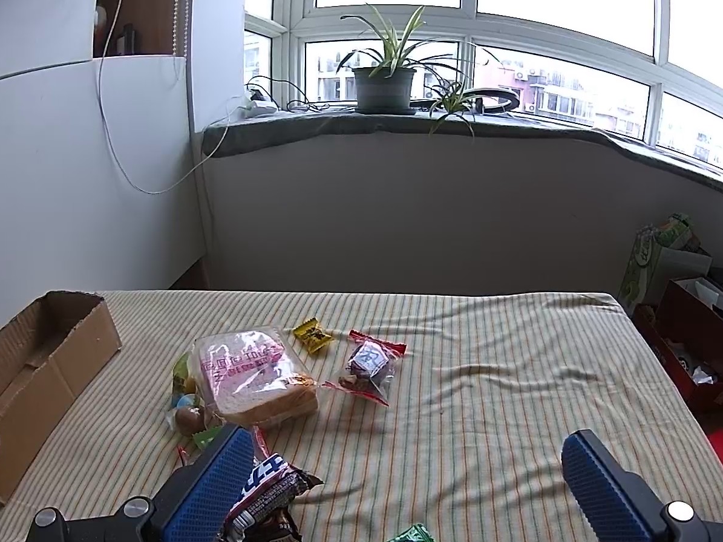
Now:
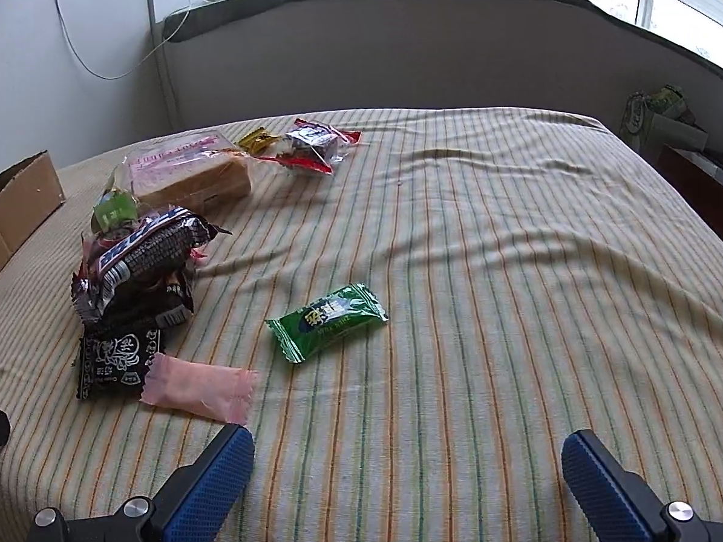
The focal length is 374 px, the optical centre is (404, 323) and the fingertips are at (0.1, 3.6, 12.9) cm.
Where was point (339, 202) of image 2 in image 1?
[394, 433]
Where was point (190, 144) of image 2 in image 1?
[258, 352]
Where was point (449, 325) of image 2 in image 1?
out of view
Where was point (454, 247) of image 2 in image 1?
[484, 489]
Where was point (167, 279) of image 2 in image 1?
[277, 517]
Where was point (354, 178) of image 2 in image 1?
[404, 402]
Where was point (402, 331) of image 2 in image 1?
out of view
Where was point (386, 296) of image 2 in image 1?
[437, 534]
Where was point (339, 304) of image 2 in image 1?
out of view
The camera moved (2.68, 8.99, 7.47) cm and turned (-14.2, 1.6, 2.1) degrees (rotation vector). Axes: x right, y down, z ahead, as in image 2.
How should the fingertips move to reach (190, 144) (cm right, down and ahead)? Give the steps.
Same point in image 1: (258, 352)
Lens distortion: too large to triangulate
Depth by eye ≈ 22.2 cm
Right of the camera ≈ -16.0 cm
Down from the camera ≈ -13.4 cm
Offset = (right, down, depth) - fingertips = (-16.0, -13.4, 22.2) - (0.1, 3.6, 12.9) = (-16.1, -17.0, 9.3) cm
Between the fingers? no
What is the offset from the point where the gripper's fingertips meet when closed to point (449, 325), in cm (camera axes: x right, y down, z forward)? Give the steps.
Same point in image 1: out of view, so can't triangulate
Depth by eye ≈ 15.3 cm
Right of the camera = (x - centre x) × depth / focal length = (449 - 404) × 15.3 / 374 = 1.8 cm
Down from the camera = (y - centre y) × depth / focal length = (325 - 323) × 15.3 / 374 = 0.1 cm
Offset = (right, down, depth) - fingertips = (1.8, 0.1, 15.3) - (0.1, 3.6, 12.9) = (1.7, -3.5, 2.4) cm
Between the fingers? no
